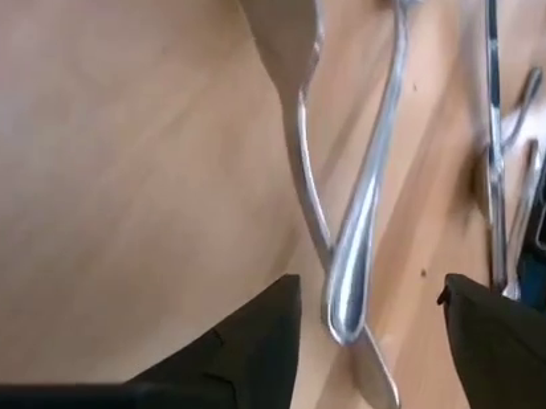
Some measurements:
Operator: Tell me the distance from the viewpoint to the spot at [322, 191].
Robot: I'd say 13.7 cm.
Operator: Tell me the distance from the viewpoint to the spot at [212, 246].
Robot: I'd say 11.0 cm.
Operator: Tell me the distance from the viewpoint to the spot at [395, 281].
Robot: I'd say 17.4 cm.
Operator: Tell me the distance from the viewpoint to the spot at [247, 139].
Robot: I'd say 11.5 cm.
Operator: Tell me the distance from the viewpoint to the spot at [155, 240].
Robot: I'd say 10.0 cm.
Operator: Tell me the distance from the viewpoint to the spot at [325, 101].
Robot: I'd say 13.5 cm.
